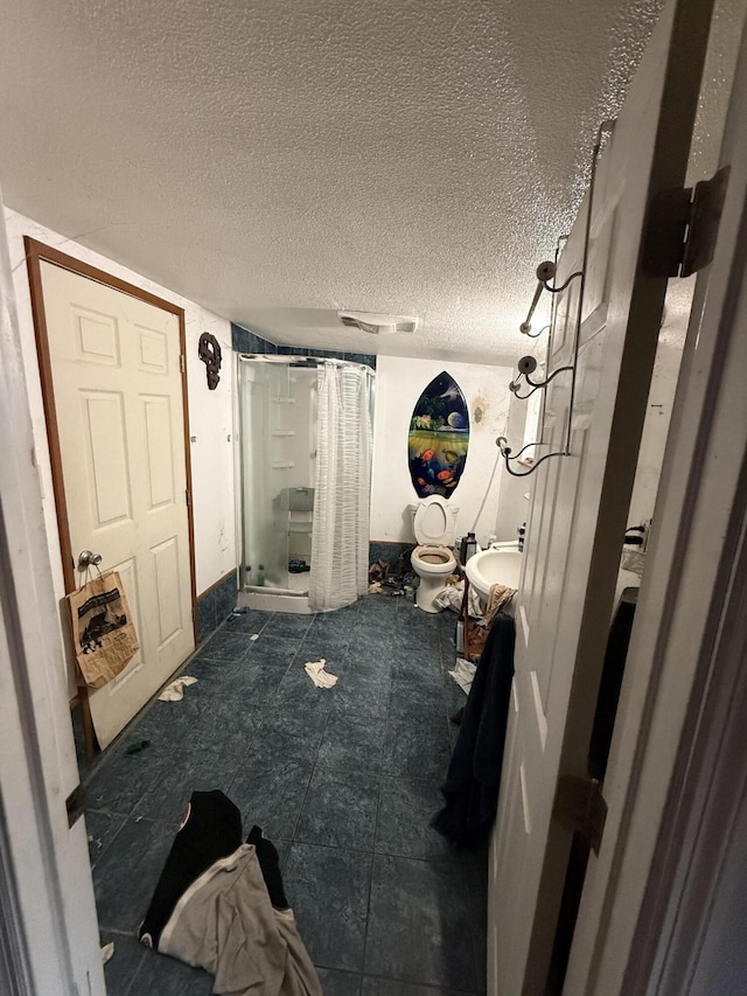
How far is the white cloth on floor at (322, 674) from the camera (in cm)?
233.8
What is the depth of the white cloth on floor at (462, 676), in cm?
239.7
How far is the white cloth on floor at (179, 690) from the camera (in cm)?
213.6
